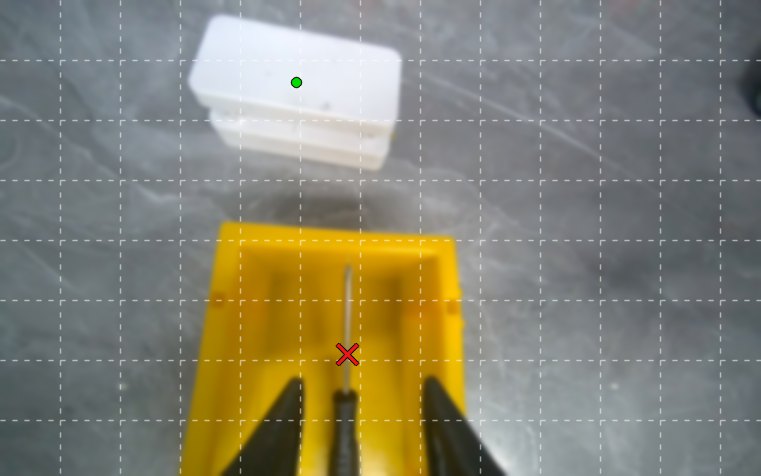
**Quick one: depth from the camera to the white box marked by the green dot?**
0.185 m.

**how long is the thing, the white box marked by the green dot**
0.142 m.

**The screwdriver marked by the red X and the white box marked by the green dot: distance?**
0.175 m.

